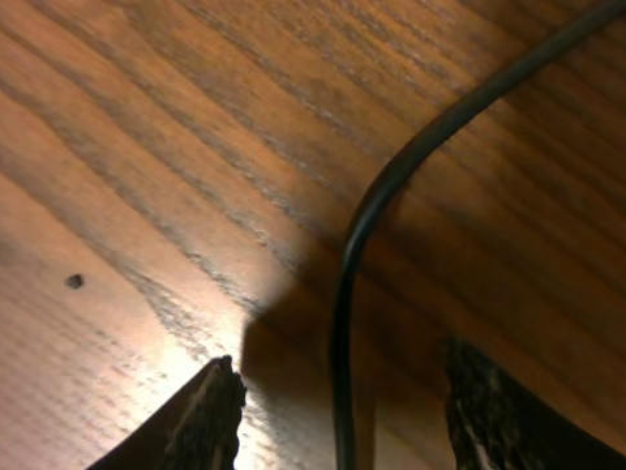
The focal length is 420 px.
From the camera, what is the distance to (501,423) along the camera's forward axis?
0.071 m

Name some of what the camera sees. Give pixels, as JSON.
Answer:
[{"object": "cable", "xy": [364, 222]}]

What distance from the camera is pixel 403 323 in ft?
0.330

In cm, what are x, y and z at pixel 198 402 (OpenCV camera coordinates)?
(-2.1, 3.1, 7.9)

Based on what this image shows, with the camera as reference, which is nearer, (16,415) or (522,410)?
(522,410)

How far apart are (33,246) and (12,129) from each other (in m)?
0.029

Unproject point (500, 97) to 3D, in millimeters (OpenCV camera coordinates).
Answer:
(43, -31, 94)

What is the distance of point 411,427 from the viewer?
0.335ft

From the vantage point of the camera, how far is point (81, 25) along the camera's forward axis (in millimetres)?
102

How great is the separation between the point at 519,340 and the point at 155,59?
0.356 feet

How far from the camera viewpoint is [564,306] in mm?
96

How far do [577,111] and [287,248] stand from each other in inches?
2.88

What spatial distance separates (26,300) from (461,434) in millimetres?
110

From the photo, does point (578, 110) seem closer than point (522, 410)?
No

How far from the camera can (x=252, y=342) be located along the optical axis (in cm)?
10.5

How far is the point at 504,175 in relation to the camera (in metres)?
0.096

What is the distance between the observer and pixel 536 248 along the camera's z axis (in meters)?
0.096

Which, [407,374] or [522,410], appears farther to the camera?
[407,374]
